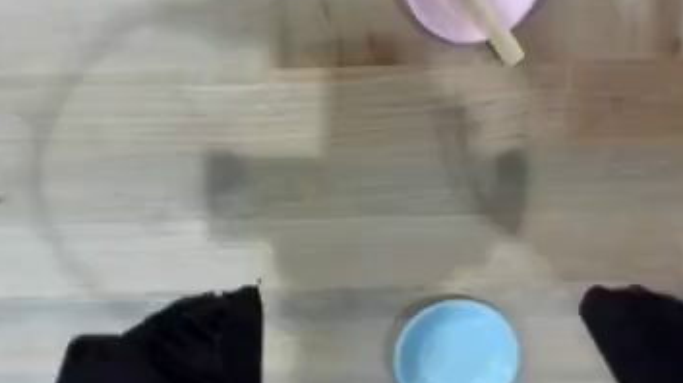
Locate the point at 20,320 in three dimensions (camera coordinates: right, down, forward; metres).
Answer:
(-0.208, 0.083, 0.434)

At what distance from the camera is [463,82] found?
1.440ft

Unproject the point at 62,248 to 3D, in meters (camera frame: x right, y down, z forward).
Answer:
(-0.176, 0.036, 0.430)

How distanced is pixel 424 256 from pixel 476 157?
0.225 feet

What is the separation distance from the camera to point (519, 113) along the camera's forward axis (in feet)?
1.460

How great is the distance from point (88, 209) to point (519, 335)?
11.36 inches

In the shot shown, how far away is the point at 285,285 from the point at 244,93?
0.122 m

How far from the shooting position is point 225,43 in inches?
16.58

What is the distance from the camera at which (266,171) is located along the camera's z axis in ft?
1.427

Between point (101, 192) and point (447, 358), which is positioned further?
point (447, 358)

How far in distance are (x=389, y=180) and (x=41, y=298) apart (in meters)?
0.235

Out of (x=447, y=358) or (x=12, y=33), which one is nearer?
(x=12, y=33)

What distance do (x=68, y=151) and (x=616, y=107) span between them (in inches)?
13.10

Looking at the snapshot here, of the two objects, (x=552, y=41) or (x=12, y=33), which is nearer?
(x=12, y=33)

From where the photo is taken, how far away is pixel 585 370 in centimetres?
47.5

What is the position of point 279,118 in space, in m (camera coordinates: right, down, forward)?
(-0.038, -0.044, 0.431)

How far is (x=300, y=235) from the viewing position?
17.44 inches

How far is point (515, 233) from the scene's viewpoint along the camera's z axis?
0.456 meters

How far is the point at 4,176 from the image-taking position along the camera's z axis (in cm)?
41.9

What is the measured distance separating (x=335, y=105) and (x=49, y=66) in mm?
173

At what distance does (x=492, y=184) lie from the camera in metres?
0.450
